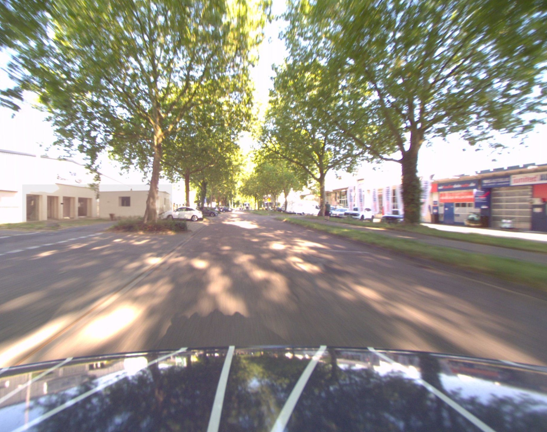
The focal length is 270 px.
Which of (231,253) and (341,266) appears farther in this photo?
(231,253)

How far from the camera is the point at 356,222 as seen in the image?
28481mm

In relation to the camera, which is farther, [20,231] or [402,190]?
[402,190]

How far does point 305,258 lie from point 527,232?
25.7 meters

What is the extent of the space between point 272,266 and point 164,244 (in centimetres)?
552

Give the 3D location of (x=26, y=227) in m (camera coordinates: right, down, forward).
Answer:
(-13.27, 0.66, 12.53)

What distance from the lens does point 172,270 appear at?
7137mm

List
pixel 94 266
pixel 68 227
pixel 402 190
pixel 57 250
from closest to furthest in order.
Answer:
pixel 94 266
pixel 57 250
pixel 68 227
pixel 402 190

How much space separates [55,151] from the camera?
47.1ft

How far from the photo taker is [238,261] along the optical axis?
914 centimetres

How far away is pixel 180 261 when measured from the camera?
8155 millimetres

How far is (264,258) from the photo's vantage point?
9.79 m

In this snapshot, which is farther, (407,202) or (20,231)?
(407,202)

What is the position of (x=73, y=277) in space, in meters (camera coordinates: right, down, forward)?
(-4.71, 1.46, 5.66)

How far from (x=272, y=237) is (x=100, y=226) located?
11.2 meters

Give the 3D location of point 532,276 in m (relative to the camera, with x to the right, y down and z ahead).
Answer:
(5.98, 1.43, 7.52)

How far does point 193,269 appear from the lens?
7.20 m

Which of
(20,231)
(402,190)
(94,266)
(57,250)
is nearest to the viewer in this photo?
(94,266)

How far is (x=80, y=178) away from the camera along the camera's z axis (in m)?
28.4

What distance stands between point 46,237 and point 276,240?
11564 mm

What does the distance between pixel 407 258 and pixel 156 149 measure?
13505 millimetres

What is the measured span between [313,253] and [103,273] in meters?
7.88

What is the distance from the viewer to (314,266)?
8.79 meters
